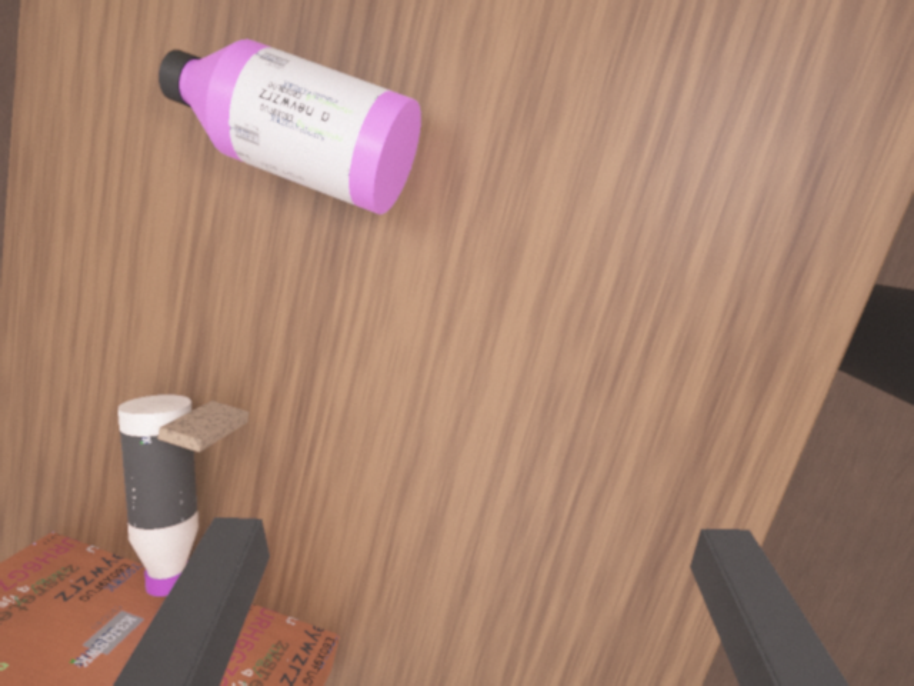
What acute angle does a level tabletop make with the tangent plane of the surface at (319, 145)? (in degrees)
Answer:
15°
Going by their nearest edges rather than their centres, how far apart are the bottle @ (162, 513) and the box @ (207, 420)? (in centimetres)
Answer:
0.5cm
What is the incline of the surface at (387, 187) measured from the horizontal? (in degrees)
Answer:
90°
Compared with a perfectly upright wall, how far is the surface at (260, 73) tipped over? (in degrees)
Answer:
62°
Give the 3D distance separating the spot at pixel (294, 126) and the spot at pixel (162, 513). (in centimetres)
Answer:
28.3cm
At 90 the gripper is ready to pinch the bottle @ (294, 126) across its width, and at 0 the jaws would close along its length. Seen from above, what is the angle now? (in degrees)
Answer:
19°
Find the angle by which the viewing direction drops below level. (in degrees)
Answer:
76°
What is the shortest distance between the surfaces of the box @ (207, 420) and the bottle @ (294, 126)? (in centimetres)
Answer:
17.2cm
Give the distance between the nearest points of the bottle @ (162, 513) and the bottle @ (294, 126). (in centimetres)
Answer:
17.7cm
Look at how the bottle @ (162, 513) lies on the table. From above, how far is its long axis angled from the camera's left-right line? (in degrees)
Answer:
88°
